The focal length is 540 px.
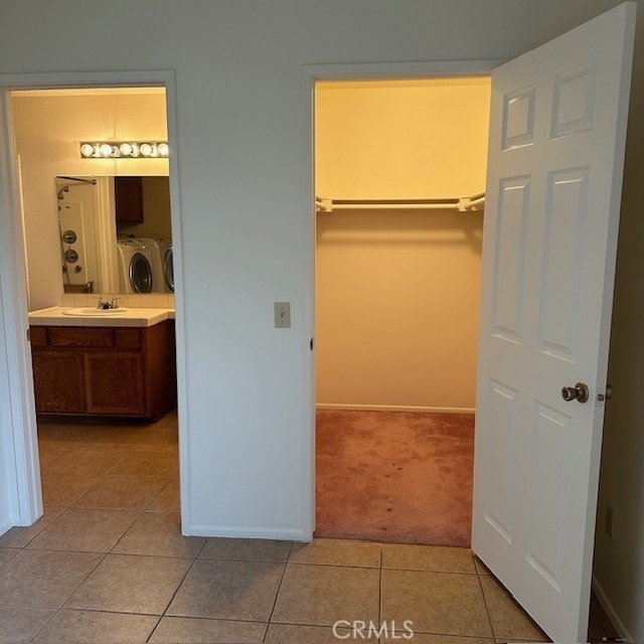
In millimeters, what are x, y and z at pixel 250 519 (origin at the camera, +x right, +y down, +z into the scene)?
(-331, 910, 2479)

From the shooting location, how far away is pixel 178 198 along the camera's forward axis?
2.28 m

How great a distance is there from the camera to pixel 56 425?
4.02 meters

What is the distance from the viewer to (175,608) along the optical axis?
2012 millimetres

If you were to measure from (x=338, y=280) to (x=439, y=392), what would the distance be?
3.90ft

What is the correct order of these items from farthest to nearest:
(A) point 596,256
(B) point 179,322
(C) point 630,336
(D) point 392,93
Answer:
(D) point 392,93, (B) point 179,322, (C) point 630,336, (A) point 596,256

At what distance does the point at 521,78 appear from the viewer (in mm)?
1896

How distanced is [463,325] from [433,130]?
1.46m

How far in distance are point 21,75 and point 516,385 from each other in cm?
237

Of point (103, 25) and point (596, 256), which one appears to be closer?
point (596, 256)

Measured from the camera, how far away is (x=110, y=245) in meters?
4.25

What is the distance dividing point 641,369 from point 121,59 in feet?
7.60

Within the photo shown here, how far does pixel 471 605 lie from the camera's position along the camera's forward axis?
2.03 m

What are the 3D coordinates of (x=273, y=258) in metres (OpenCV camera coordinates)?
(-0.21, -0.27, 2.29)

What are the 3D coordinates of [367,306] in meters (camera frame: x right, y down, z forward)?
(0.35, -0.12, 4.18)

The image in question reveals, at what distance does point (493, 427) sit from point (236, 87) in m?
1.72

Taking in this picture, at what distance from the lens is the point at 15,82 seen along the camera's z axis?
2.27 m

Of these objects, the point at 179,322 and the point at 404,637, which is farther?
the point at 179,322

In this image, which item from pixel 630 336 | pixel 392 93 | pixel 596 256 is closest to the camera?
pixel 596 256

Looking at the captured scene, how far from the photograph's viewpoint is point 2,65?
2.27 meters

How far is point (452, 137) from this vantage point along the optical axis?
3.90 meters

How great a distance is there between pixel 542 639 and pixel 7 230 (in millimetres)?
2689
